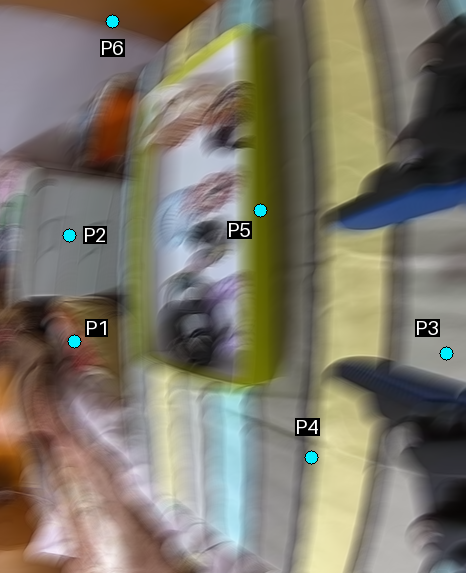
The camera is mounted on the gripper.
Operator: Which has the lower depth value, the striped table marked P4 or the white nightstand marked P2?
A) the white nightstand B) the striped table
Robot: B) the striped table
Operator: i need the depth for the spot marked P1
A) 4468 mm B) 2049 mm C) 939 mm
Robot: C) 939 mm
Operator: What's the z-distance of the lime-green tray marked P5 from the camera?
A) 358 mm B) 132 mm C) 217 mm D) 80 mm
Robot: C) 217 mm
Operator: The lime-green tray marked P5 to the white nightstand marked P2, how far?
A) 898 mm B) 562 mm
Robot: A) 898 mm
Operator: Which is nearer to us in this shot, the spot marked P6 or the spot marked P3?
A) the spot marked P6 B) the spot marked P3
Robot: B) the spot marked P3
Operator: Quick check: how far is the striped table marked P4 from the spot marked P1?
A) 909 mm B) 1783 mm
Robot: A) 909 mm
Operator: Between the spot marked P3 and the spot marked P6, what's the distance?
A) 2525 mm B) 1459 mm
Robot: B) 1459 mm
